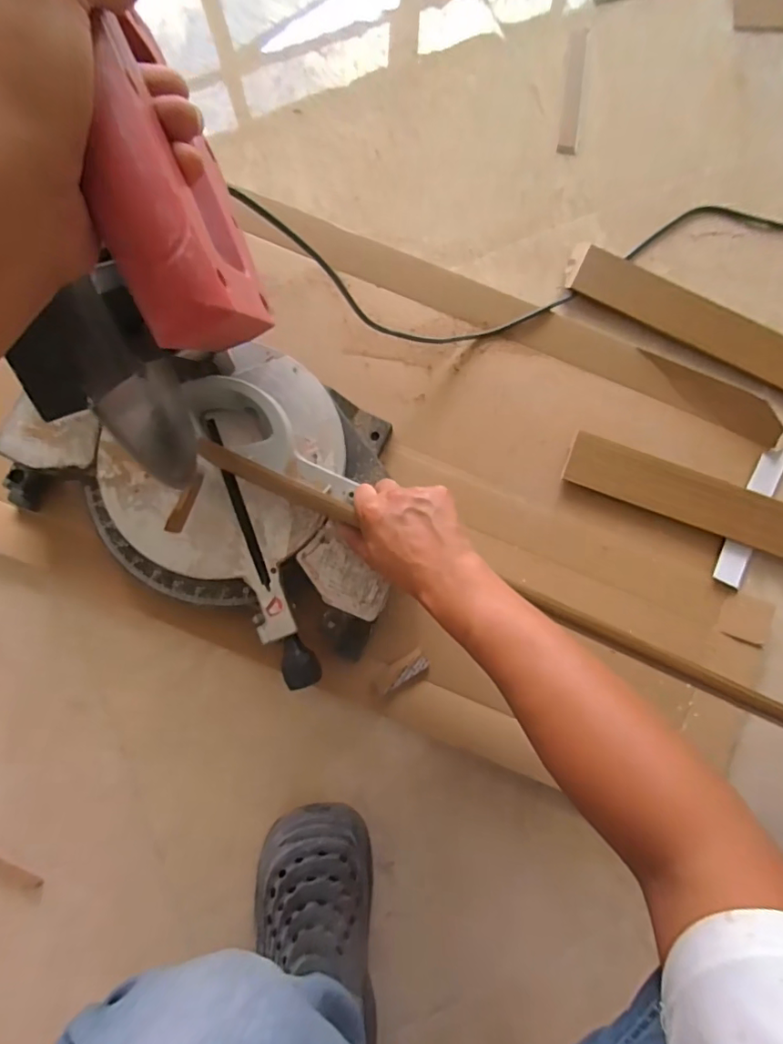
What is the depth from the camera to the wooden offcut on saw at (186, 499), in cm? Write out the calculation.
Opposite edges: (200, 471), (170, 533)
True size across the view ≈ 7.1 cm
Size in the image = √((200 − 170)² + (533 − 471)²) = 69 px
Focal length ≈ 510 px
Distance from the camera = focal length × true size / size in the image = 510 × 7.1 / 69 = 52.5 cm
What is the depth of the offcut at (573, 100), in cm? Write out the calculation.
Opposite edges: (578, 28), (566, 155)
True size across the view ≈ 17.0 cm
Size in the image = √((578 − 566)² + (155 − 28)²) = 128 px
Distance from the camera = focal length × true size / size in the image = 510 × 17.0 / 128 = 67.7 cm
